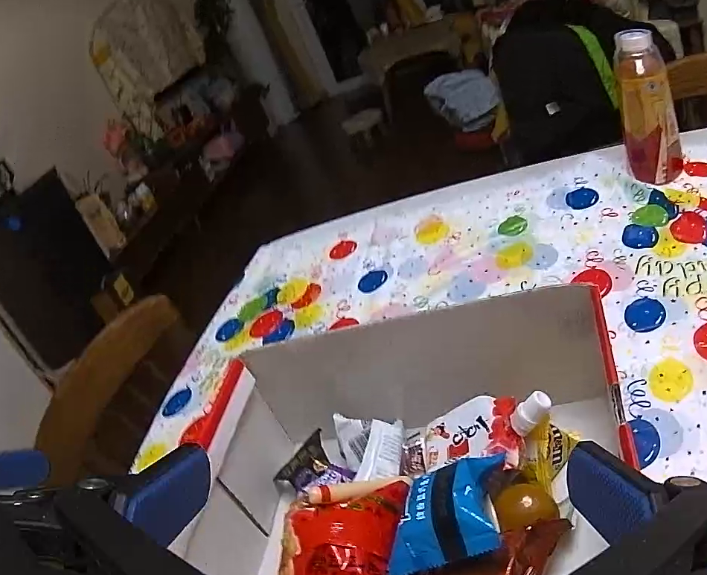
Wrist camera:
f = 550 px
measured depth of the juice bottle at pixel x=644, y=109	55 cm
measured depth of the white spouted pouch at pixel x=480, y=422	37 cm
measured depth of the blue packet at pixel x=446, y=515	28 cm
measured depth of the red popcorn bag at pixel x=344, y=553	28 cm
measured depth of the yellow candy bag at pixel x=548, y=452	34 cm
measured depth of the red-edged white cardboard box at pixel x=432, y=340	40 cm
